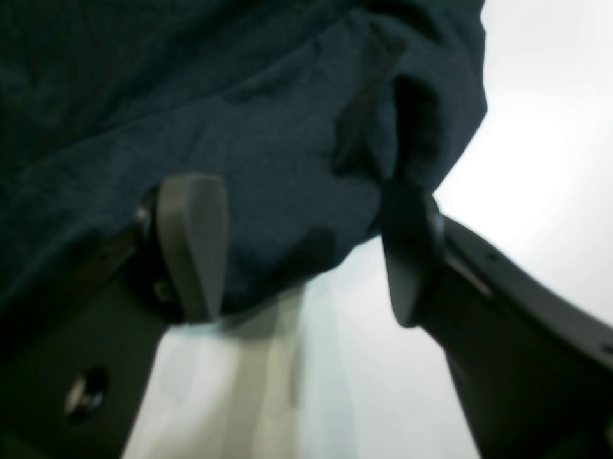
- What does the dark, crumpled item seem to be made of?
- Soft fabric
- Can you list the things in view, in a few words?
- Dark cloth, white surface, two black gripper fingers
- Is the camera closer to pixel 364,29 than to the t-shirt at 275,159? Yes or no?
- No
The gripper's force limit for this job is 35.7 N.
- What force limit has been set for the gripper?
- 35.7 N
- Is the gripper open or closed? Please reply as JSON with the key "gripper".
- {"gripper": "open"}
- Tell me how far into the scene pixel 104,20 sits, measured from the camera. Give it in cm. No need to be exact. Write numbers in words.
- Seventeen centimetres
